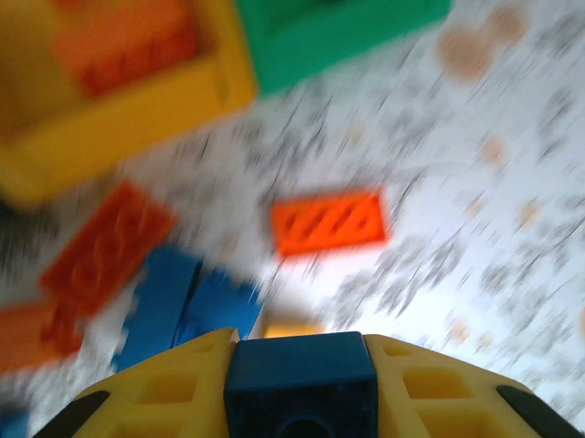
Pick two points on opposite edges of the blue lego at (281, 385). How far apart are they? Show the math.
True span ≈ 2.9 cm
Edges: (225, 385), (377, 385)
Apparent span = 377 − 225 = 152 px
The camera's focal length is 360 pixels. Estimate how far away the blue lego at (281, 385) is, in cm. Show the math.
Distance = focal length × true span ÷ apparent span = 360 × 2.9 ÷ 152 = 6.9 cm
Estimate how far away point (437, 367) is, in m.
0.07
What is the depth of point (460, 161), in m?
0.23
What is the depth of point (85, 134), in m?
0.15
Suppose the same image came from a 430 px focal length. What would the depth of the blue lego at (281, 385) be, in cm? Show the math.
Distance = focal length × true span ÷ apparent span = 430 × 2.9 ÷ 152 = 8.2 cm
